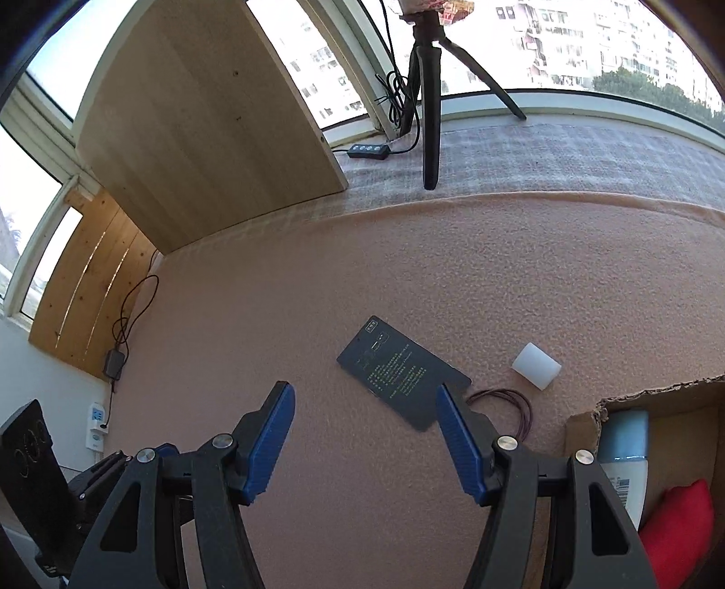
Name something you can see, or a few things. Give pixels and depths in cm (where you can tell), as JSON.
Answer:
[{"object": "flat dark grey printed card", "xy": [401, 373], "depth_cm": 20.2}, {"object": "wide pinkish-tan felt mat", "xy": [453, 253], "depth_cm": 22.6}, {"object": "pale blue cap", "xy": [627, 446]}, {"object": "open brown cardboard box", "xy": [589, 410]}, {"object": "small white plastic cylinder", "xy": [536, 364], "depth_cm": 15.3}]

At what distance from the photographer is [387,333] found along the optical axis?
0.724ft

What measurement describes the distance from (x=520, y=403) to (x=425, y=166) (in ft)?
0.785

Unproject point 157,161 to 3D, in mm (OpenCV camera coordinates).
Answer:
(-348, -260, 322)

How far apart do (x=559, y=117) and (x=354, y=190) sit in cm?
31.4

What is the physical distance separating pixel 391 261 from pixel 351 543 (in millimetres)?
240

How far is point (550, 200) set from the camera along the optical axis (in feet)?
0.663

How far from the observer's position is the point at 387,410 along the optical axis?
19.5 centimetres

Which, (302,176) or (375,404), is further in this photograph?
(302,176)

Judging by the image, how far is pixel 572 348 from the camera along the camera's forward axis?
15.3 centimetres

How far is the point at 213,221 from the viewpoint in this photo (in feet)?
1.417

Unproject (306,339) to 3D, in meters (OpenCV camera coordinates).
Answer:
(-0.053, 0.023, 0.255)

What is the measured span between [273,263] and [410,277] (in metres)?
0.179

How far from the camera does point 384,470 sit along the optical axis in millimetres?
176

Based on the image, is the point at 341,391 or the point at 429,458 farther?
the point at 341,391

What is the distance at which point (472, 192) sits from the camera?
246mm

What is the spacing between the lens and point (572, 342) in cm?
15.5

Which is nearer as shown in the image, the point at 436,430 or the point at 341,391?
the point at 436,430
